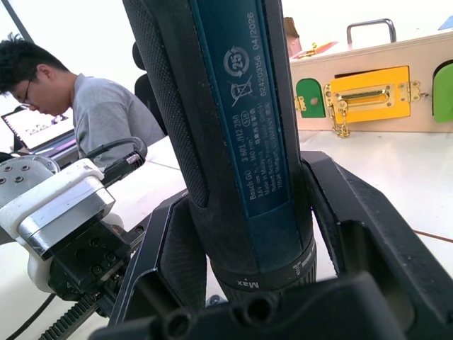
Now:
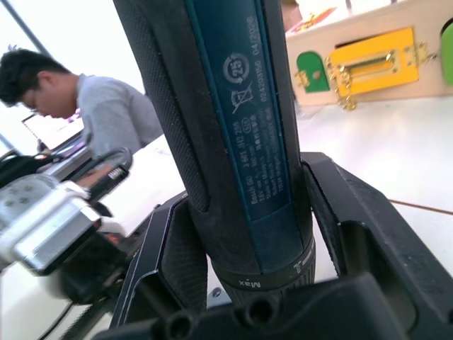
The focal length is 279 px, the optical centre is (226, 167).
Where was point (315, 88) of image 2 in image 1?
[311, 114]
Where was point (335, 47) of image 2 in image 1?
[335, 76]
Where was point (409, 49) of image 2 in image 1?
[403, 86]
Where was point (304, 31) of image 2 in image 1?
[305, 59]
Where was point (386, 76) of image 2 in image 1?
[380, 109]
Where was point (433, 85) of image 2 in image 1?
[423, 122]
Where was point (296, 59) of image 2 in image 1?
[296, 84]
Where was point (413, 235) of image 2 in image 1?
on the gripper
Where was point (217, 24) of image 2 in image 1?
on the gripper
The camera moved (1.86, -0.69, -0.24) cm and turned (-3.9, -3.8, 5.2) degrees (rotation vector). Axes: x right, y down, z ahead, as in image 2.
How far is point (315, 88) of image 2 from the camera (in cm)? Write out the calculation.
Same point in image 1: (311, 114)
Lens distortion: small
Without the rotation = (311, 114) rotated by (3.9, 3.8, -5.2) degrees = (327, 84)
Disparity in x = 327 − 315 = 12 px
Pixels from centre = 327 − 226 = 101 px
Depth = (focal length × move right − pixels from centre × move ahead) / disparity = (279 × 1.86 − 101 × (-0.24)) / 12 = (518.94 − (-24.24)) / 12 = 543.18 / 12 = 45.3 cm
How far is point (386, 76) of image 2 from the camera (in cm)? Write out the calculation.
Same point in image 1: (380, 109)
Lens distortion: small
Without the rotation = (380, 109) rotated by (3.9, 3.8, -5.2) degrees = (401, 71)
Disparity in x = 401 − 386 = 15 px
Pixels from centre = 401 − 226 = 175 px
Depth = (focal length × move right − pixels from centre × move ahead) / disparity = (279 × 1.86 − 175 × (-0.24)) / 15 = (518.94 − (-42)) / 15 = 560.94 / 15 = 37.4 cm
